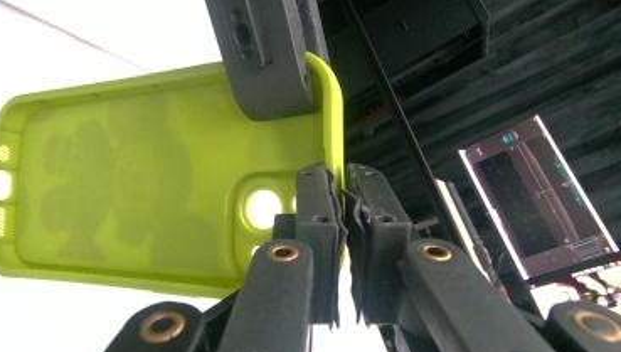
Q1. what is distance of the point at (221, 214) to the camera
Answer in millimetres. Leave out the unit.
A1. 112

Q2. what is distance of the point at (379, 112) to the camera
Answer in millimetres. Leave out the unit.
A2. 1614

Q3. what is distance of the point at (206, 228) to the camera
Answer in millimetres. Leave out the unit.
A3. 113

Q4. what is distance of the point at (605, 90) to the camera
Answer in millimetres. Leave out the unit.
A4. 1737

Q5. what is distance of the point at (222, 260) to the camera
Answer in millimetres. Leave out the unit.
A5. 110

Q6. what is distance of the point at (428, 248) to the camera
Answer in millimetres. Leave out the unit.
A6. 70

